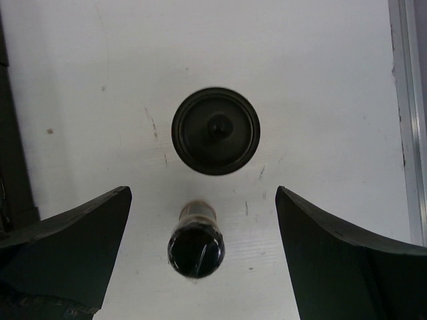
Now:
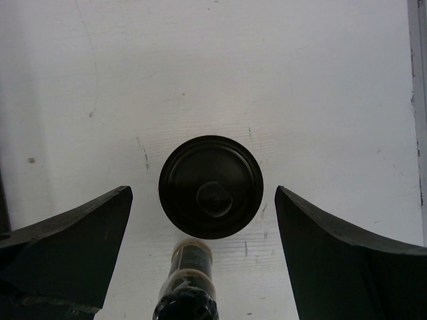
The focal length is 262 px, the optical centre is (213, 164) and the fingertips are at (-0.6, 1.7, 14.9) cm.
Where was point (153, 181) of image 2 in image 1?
[161, 148]
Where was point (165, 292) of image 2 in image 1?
[178, 227]
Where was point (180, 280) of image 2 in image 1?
[190, 219]
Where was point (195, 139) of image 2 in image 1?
[201, 91]
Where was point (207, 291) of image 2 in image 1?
[214, 225]
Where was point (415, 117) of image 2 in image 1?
[397, 86]
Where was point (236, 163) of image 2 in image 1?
[237, 112]
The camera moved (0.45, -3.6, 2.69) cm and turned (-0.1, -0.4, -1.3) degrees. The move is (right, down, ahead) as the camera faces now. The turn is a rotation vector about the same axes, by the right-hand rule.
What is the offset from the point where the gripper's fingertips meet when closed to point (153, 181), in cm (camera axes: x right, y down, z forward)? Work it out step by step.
Match in image 1: (161, 148)
Lens distortion: small
Corrected for the turn = (161, 148) rotated by (0.1, 0.4, 1.3) degrees = (163, 146)
Parallax in y = 146 - 181 = -35 px
Pixels from centre = 146 - 164 = -18 px
Depth = (focal length · move down - pixels from centre · move ahead) / parallax = (262 · (-3.6) - (-18) · 2.69) / (-35) = (-943.2 - (-48.42)) / (-35) = -894.78 / (-35) = 25.6 cm
Right of the camera = (x - centre x) · depth / focal length = (153 - 213) · 25.6 / 262 = -5.9 cm
Down from the camera = (y - centre y) · depth / focal length = (181 - 164) · 25.6 / 262 = 1.7 cm
Offset = (right, down, depth) - fingertips = (-5.9, 1.7, 25.6) - (-0.6, 1.7, 14.9) = (-5.3, 0.0, 10.7) cm
Between the fingers? no
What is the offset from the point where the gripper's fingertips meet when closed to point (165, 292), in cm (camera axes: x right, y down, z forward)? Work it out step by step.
Match in image 1: (178, 227)
Lens distortion: small
Corrected for the turn = (178, 227) rotated by (0.1, 0.4, 1.3) degrees = (178, 226)
Parallax in y = 226 - 292 = -66 px
Pixels from centre = 226 - 164 = 62 px
Depth = (focal length · move down - pixels from centre · move ahead) / parallax = (262 · (-3.6) - 62 · 2.69) / (-66) = (-943.2 - 166.78) / (-66) = -1109.98 / (-66) = 16.8 cm
Right of the camera = (x - centre x) · depth / focal length = (165 - 213) · 16.8 / 262 = -3.1 cm
Down from the camera = (y - centre y) · depth / focal length = (292 - 164) · 16.8 / 262 = 8.2 cm
Offset = (right, down, depth) - fingertips = (-3.1, 8.2, 16.8) - (-0.6, 1.7, 14.9) = (-2.5, 6.5, 1.9) cm
Between the fingers? no
